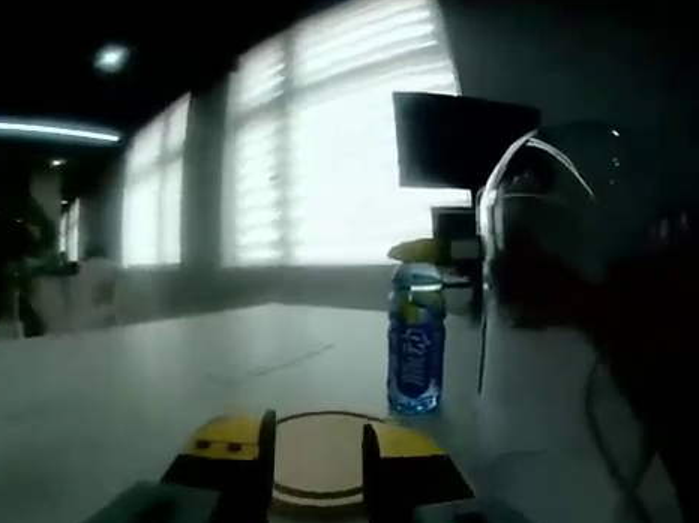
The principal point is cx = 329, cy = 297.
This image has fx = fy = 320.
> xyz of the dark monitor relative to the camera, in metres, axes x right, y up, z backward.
(0.451, 0.512, -1.019)
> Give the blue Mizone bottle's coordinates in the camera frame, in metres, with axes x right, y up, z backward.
(0.102, -0.028, -0.348)
